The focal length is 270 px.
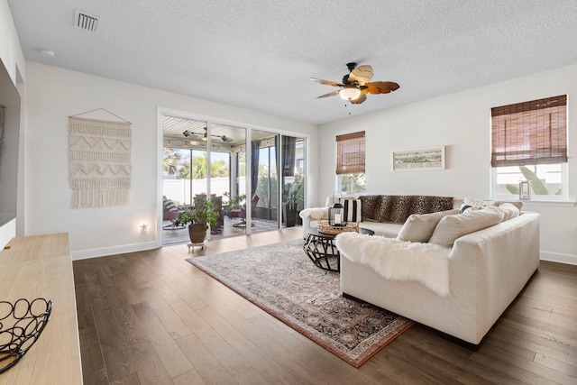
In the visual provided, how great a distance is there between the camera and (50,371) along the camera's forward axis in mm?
691

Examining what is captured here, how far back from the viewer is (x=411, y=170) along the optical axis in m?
5.02

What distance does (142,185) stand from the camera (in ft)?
14.0

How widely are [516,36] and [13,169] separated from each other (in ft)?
15.5

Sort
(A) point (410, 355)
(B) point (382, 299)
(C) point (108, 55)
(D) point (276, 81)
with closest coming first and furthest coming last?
(A) point (410, 355), (B) point (382, 299), (C) point (108, 55), (D) point (276, 81)

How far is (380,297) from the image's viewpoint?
7.13ft

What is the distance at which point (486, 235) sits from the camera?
5.96ft

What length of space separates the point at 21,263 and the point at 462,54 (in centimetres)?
449

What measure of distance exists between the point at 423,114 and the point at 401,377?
14.9 feet

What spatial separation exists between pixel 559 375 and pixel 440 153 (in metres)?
3.73

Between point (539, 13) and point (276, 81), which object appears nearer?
point (539, 13)

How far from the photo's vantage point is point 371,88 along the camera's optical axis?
10.9 feet

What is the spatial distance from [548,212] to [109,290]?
5485mm

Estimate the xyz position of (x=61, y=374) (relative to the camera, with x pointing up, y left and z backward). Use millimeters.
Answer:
(-464, 578, -683)

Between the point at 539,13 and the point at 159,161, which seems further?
the point at 159,161

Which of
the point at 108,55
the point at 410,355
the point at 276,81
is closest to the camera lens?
the point at 410,355

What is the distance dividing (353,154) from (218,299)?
452 cm

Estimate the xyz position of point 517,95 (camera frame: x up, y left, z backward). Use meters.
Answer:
(1.40, -3.29, -3.86)

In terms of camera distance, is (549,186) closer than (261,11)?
No

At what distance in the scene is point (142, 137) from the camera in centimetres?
425

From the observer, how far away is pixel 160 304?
2.39 m

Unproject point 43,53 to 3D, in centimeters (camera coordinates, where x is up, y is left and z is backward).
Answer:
(164, 289, -316)

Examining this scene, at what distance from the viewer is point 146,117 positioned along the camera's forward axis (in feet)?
14.0
